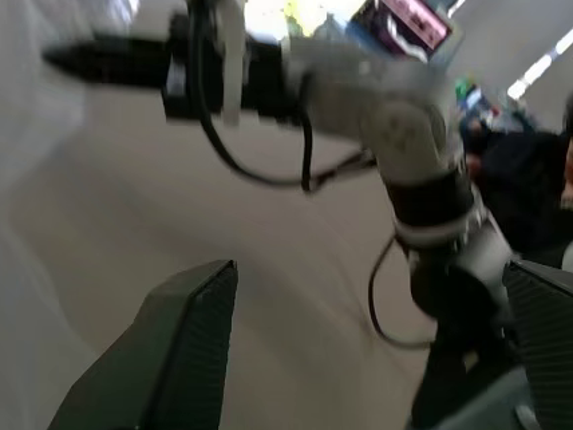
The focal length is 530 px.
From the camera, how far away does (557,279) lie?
85mm

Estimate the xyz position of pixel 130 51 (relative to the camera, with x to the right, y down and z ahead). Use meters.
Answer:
(-0.087, -0.091, 0.302)

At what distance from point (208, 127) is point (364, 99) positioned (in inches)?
3.73

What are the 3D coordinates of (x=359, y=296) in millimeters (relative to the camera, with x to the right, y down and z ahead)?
(71, 80, 509)

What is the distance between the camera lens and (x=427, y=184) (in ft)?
1.080

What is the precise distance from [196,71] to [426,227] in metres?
0.177

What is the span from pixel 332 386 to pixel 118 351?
34.4 centimetres

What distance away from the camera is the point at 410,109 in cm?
29.6

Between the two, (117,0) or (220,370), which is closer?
(220,370)

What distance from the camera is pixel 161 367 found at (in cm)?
6.5

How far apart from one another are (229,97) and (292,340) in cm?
19.2

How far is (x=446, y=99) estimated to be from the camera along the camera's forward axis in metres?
0.301

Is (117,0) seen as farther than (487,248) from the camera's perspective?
Yes

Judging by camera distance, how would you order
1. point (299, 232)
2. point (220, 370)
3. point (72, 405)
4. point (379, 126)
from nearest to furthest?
point (72, 405) < point (220, 370) < point (379, 126) < point (299, 232)

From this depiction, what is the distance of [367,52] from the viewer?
314 mm

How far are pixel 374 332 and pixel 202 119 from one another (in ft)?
0.889

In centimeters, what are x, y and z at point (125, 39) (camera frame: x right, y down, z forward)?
(-9.1, -9.9, 30.5)

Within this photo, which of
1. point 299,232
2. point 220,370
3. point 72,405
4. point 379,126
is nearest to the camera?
point 72,405

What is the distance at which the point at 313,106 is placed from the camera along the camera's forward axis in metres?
0.317

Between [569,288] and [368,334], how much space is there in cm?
40.9

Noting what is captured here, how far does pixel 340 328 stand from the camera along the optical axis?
1.480ft

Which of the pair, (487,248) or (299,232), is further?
(299,232)

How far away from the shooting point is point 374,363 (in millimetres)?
448
